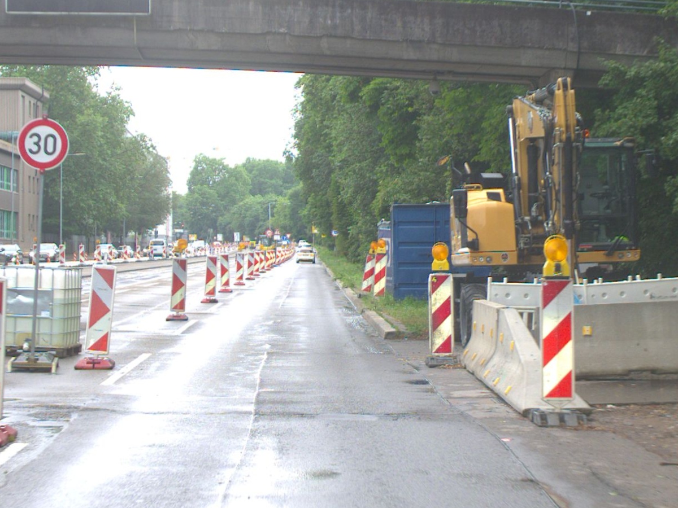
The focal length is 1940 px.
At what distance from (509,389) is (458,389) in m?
0.69

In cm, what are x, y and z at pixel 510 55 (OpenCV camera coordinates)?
(295, -340, 3346)

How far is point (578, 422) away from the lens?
53.8 feet

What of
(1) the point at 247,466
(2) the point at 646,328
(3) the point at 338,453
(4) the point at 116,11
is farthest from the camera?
(4) the point at 116,11

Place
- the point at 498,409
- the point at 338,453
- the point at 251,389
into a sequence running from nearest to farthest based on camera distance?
1. the point at 338,453
2. the point at 498,409
3. the point at 251,389

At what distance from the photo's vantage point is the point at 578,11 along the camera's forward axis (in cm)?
3338

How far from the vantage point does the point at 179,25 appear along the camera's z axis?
33.1 metres

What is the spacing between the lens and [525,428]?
53.2ft

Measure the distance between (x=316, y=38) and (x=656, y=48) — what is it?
5.83 m

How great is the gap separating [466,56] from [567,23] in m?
1.80

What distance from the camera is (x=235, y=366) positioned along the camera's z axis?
23.6 meters

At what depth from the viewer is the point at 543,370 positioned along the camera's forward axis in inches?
725

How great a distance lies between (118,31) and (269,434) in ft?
61.3

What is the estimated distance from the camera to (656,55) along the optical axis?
3341 cm

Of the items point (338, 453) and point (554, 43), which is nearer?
point (338, 453)

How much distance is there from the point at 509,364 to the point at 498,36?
530 inches

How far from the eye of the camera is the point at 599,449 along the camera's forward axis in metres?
14.5

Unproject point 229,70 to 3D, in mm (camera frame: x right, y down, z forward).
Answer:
(-2082, -3447, 36587)

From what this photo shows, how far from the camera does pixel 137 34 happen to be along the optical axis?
33.1m

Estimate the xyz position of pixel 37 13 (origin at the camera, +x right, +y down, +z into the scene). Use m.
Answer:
(-5.10, -4.03, 32.65)

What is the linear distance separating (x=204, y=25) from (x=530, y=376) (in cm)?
1579

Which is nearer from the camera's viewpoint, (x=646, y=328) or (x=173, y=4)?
(x=646, y=328)

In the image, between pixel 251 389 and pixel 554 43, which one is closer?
pixel 251 389
